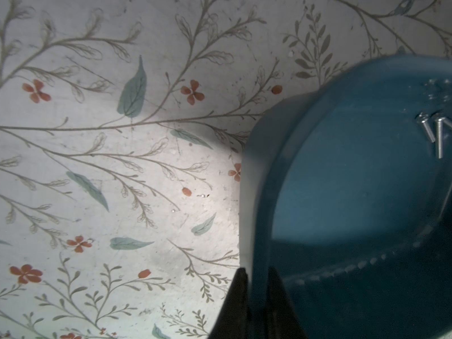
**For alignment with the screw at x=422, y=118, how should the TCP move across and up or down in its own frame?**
right by 0.137 m and up by 0.053 m

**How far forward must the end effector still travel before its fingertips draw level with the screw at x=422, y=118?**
0.092 m

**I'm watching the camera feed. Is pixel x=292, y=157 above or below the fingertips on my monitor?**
above

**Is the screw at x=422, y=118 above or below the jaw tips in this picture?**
above

